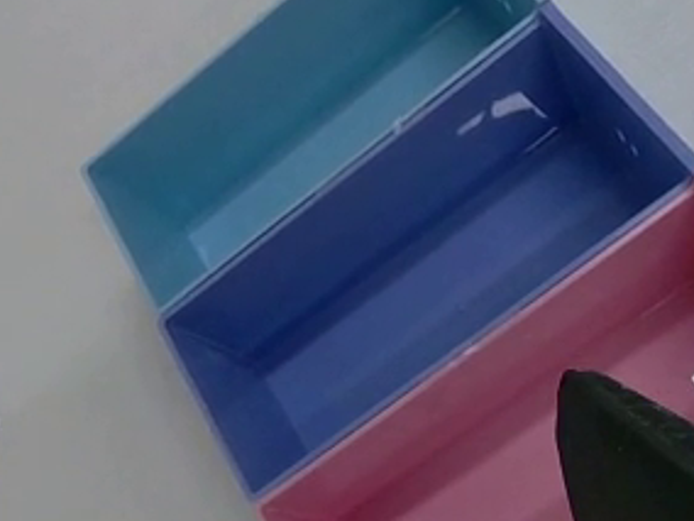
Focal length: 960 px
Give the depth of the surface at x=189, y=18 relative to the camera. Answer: Around 18.0 in.
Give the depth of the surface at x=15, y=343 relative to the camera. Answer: Around 17.4 in.
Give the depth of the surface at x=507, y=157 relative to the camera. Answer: Around 14.0 in.
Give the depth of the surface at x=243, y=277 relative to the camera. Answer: Around 12.9 in.
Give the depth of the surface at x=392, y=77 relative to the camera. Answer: Around 15.7 in.
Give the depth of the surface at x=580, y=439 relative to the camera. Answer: Around 5.5 in.
